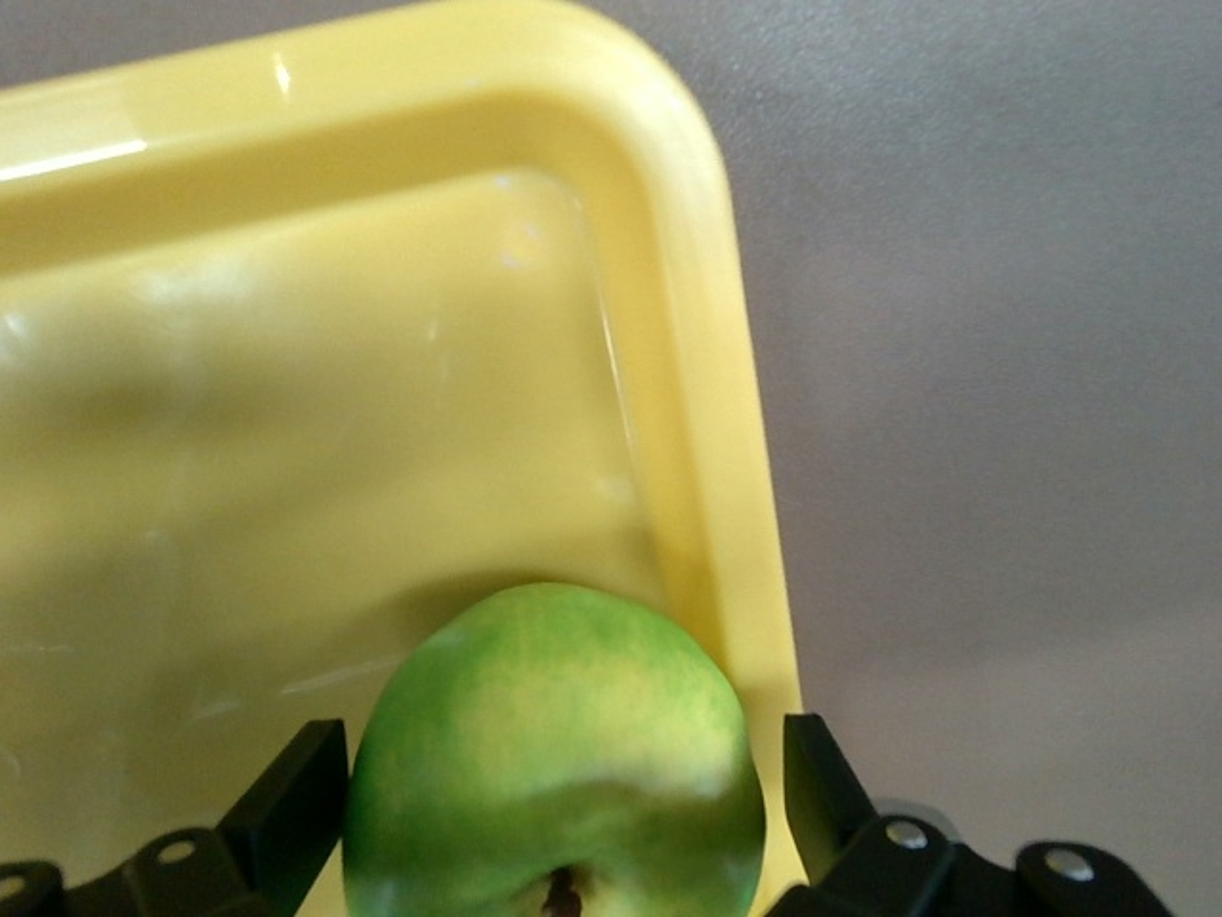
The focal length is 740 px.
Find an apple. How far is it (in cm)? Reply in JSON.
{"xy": [554, 765], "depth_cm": 11.5}
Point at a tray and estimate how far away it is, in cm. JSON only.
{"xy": [375, 342], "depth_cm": 14.8}
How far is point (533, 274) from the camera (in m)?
0.145
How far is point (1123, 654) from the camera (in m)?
0.196
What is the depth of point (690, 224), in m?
0.118
